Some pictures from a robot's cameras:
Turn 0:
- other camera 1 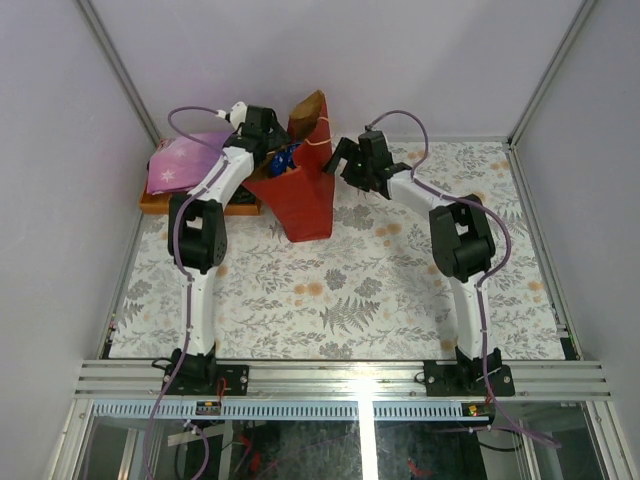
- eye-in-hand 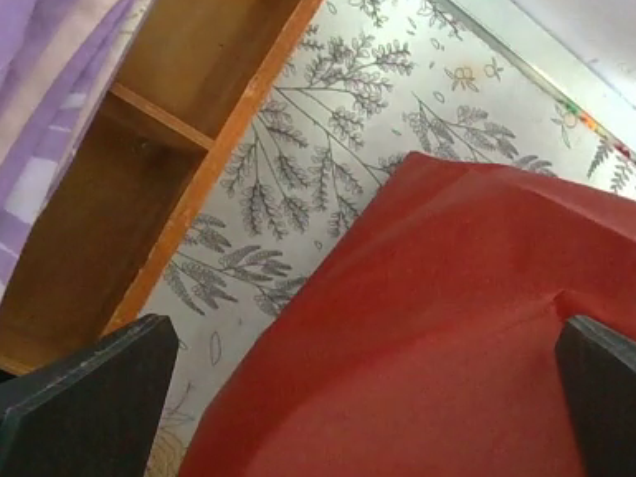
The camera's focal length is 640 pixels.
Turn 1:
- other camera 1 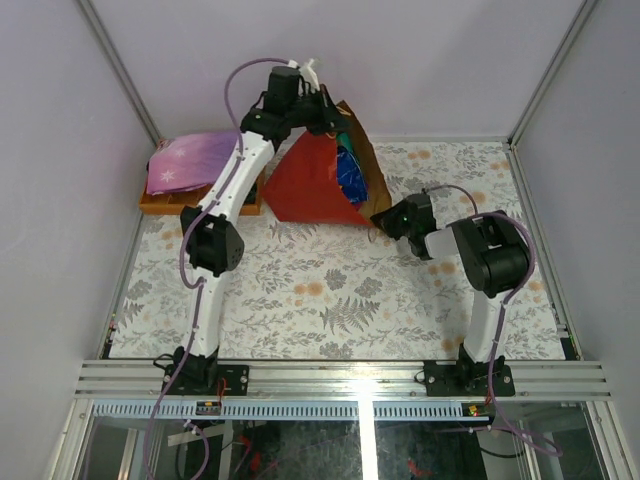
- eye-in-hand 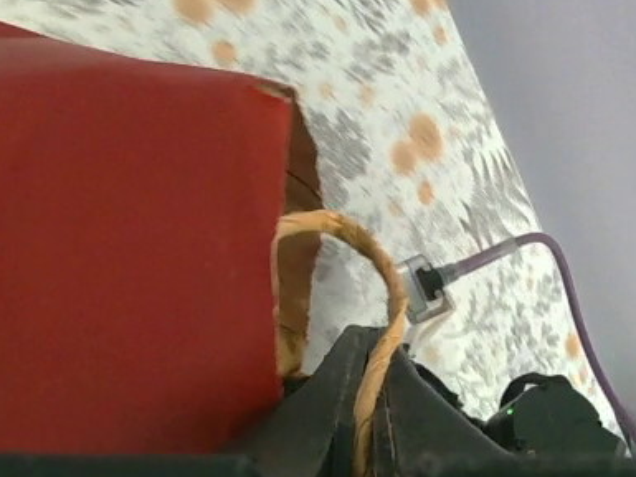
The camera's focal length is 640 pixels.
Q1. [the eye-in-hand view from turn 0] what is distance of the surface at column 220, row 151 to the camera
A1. approx. 20.6 cm

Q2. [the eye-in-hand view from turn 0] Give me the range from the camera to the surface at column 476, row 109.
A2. approx. 29.3 cm

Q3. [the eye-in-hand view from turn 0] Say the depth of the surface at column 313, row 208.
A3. approx. 26.8 cm

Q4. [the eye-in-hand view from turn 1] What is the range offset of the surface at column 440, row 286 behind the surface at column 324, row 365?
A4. approx. 29.4 cm

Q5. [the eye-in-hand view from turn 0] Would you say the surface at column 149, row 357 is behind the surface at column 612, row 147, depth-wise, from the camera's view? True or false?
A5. false

